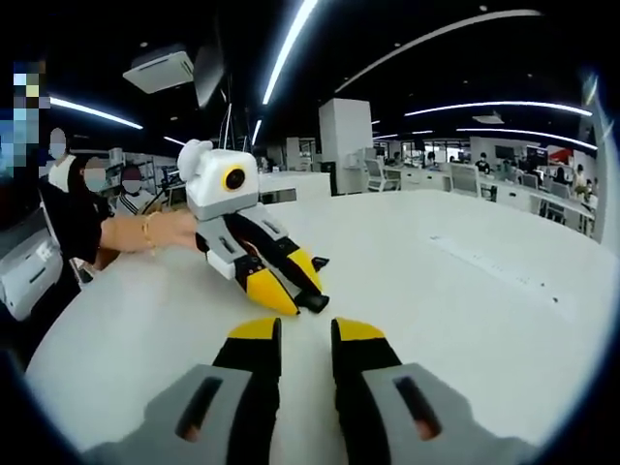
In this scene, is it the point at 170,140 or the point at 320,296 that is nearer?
the point at 320,296

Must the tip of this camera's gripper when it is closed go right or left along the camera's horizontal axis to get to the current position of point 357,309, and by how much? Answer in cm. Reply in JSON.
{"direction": "right", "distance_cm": 3.1}

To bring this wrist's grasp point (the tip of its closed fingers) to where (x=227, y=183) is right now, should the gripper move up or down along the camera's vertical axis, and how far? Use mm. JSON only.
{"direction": "up", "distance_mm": 102}

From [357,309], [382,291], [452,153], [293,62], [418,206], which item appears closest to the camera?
[357,309]

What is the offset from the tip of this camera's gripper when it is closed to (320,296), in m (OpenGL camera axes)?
(-0.002, -0.003, -0.046)

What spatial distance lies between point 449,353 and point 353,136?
17.325 ft

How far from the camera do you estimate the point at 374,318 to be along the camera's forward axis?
0.490 ft

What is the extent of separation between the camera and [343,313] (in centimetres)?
16.0

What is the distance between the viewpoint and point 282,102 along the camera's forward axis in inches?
184.23

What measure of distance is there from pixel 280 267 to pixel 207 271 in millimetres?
112

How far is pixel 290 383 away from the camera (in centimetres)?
9.9

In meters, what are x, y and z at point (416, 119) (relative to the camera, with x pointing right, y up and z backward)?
(3.066, 3.181, -4.656)

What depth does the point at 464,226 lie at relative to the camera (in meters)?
0.335

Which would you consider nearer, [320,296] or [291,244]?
[320,296]

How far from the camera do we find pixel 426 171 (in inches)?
94.89

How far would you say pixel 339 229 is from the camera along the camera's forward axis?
37.1cm

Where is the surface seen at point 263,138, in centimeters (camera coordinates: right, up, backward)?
(-136.4, 273.1, -550.5)

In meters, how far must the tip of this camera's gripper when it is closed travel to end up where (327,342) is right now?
0.026

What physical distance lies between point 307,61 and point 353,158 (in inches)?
101.01

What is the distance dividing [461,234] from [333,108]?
5.157 m

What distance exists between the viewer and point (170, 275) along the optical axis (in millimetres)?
230

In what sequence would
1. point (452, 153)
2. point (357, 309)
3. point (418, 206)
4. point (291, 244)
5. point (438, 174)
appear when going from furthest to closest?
point (452, 153), point (438, 174), point (418, 206), point (291, 244), point (357, 309)

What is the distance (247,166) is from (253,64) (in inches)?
150.04

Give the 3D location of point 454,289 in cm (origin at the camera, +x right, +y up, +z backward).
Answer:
(14.8, -6.0, -16.3)

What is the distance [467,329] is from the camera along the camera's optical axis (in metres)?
0.111

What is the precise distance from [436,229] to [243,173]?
0.339 metres

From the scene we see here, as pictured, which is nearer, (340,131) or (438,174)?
(438,174)
